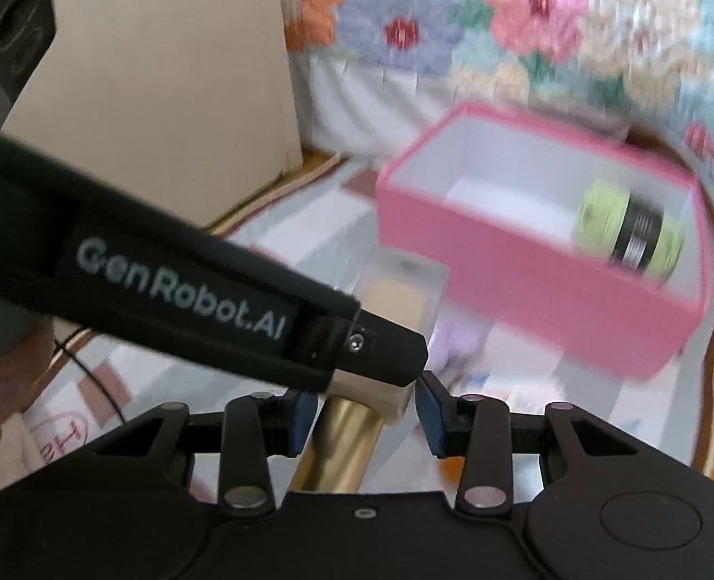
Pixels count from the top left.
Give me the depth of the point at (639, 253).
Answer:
320 mm.
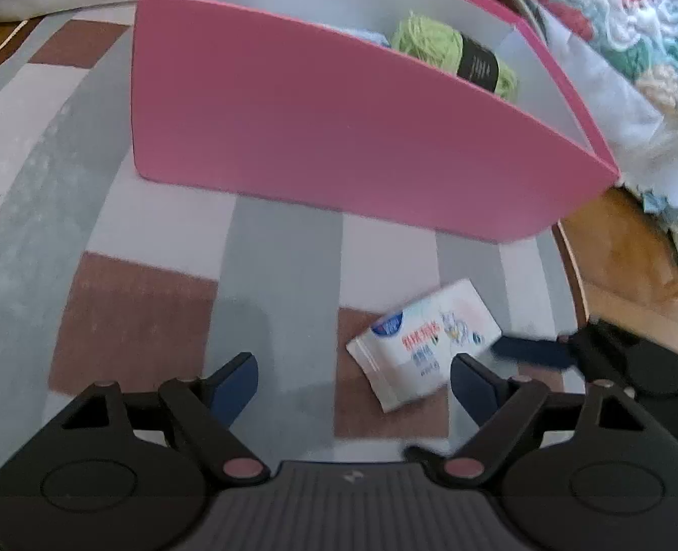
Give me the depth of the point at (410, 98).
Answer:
141 mm.
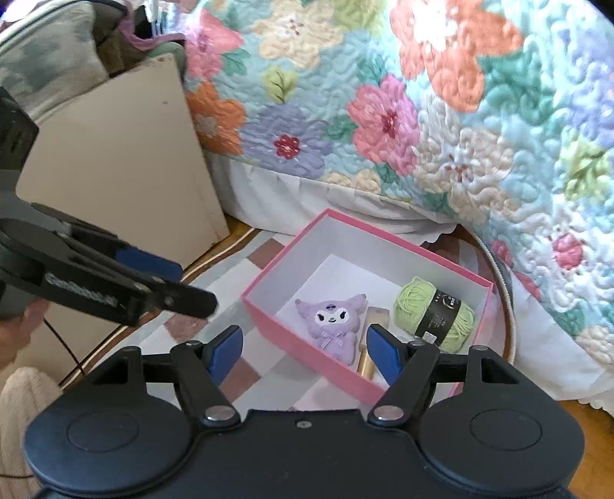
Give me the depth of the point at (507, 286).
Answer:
308 mm.
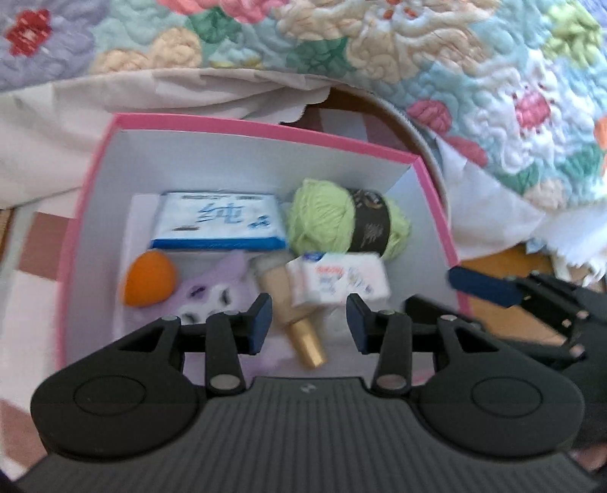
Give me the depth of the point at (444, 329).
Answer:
82 mm.
